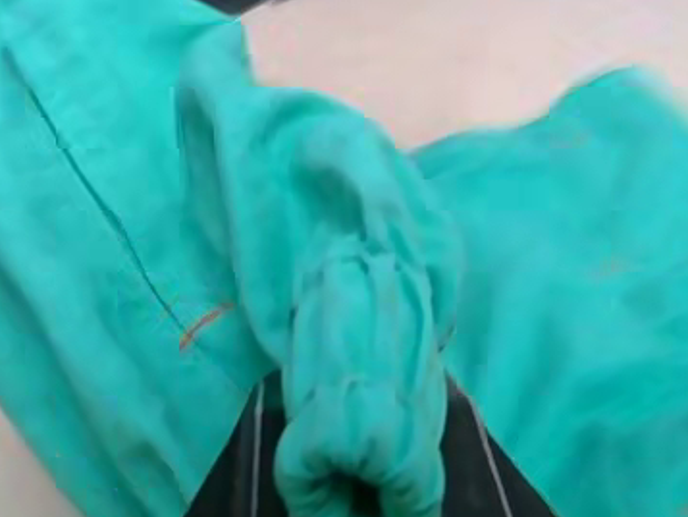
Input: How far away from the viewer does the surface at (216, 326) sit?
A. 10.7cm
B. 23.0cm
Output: A. 10.7cm
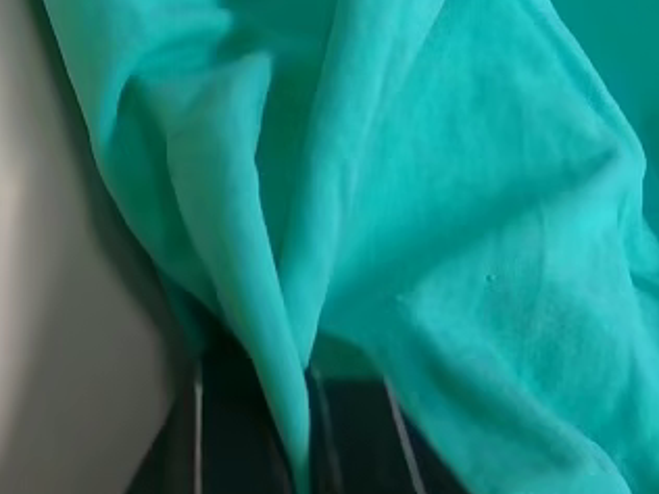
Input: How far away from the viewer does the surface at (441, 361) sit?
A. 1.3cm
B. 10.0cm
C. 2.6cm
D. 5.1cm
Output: B. 10.0cm
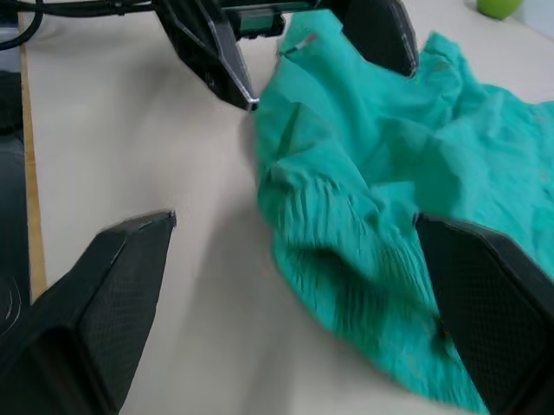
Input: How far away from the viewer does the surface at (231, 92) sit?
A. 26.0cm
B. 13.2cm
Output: B. 13.2cm
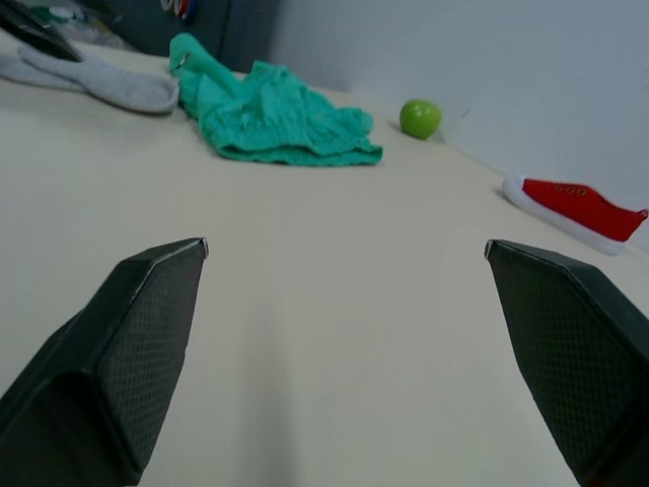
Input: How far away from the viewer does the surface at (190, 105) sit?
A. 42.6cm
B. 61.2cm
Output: A. 42.6cm
